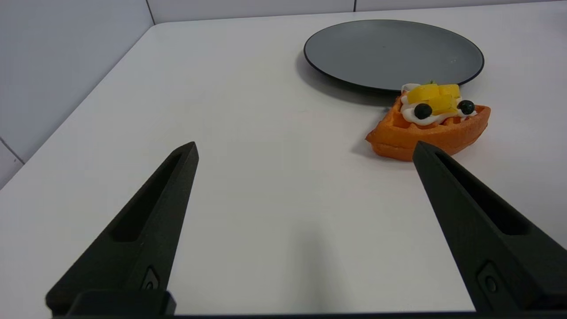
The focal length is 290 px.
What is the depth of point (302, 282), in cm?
18.7
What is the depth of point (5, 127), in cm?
28.8
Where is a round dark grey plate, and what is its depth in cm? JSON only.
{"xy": [381, 54], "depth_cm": 42.6}
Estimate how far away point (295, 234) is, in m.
0.215
